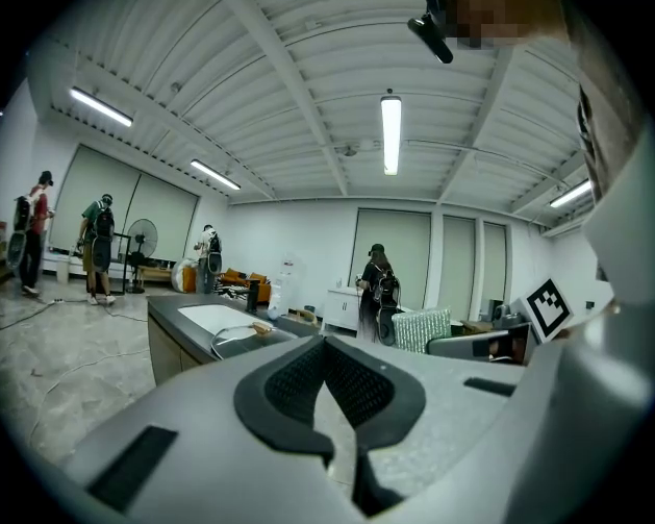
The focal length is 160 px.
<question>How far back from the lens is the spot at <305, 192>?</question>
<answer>The spot at <305, 192> sits about 11.8 feet away.</answer>
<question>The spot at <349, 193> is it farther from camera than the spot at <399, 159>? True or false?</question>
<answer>true</answer>
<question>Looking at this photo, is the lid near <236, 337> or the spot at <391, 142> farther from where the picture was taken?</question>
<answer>The spot at <391, 142> is farther.</answer>
